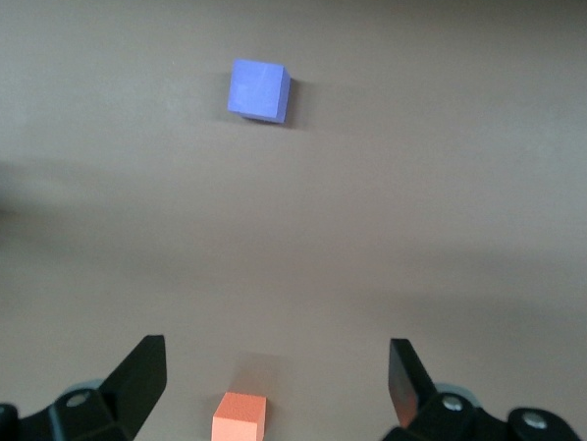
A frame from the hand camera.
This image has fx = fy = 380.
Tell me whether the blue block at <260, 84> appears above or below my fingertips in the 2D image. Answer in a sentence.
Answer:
In the 2D image, the blue block at <260, 84> is above the fingertips.
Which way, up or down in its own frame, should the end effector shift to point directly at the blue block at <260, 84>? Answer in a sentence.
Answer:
Move up.
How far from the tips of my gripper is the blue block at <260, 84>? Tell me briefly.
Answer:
Approximately 342mm.
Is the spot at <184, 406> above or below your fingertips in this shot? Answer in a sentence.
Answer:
In the shot, the spot at <184, 406> is below the fingertips.
